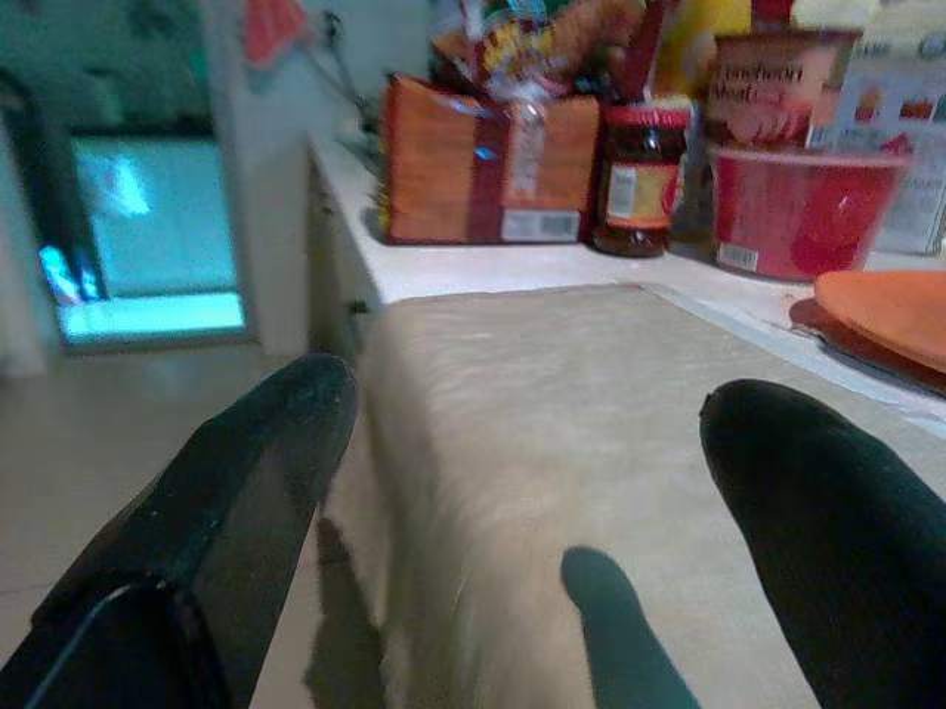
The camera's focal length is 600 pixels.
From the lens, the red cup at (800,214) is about 39 cm away.
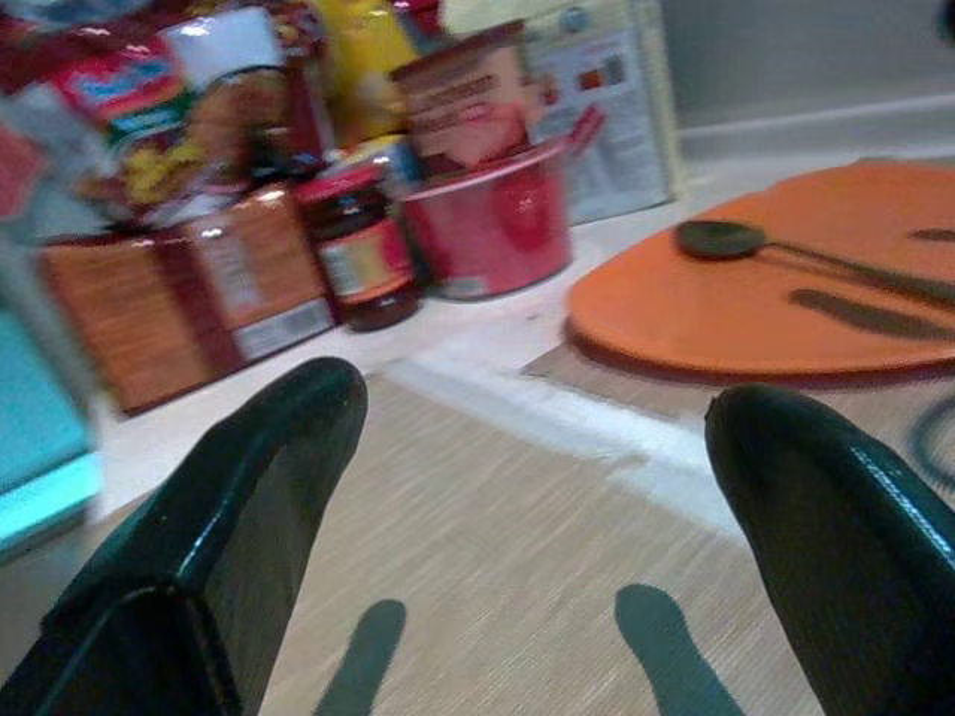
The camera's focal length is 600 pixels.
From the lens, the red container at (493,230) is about 38 cm away.
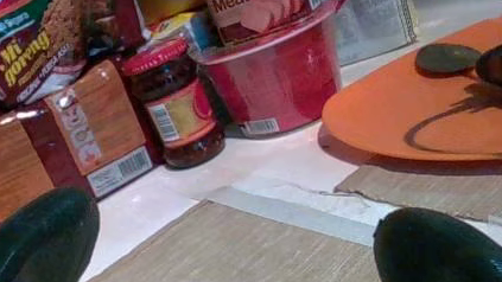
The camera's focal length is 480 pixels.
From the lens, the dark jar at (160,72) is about 40 cm away.
